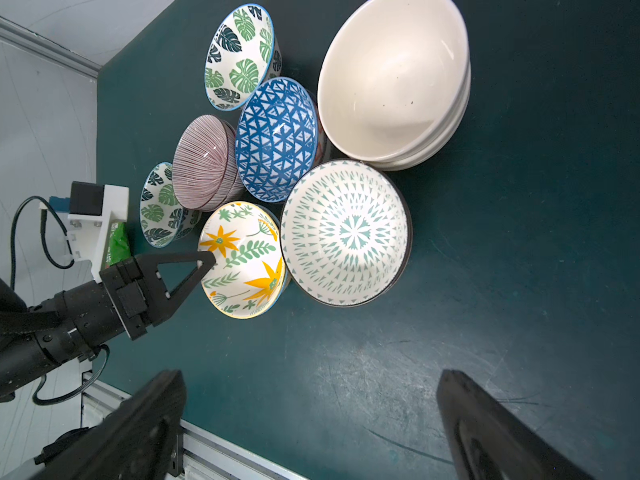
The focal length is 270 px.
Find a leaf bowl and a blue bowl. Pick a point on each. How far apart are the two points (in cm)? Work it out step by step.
Leaf bowl: pixel (245, 282), depth ≈ 33.3 cm
Blue bowl: pixel (277, 139), depth ≈ 33.2 cm
Difference across the image ≈ 17.0 cm
Depth difference = 33.3 - 33.2 = 0.1 cm
Distance = √(difference across the image² + depth difference²) = √(17.0² + 0.1²) = 17.0 cm
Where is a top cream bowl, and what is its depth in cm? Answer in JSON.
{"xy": [394, 69], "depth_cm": 24.6}
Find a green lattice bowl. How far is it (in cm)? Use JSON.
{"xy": [346, 221], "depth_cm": 27.8}
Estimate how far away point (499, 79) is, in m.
0.238
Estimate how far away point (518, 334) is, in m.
0.221
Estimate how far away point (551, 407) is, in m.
0.208
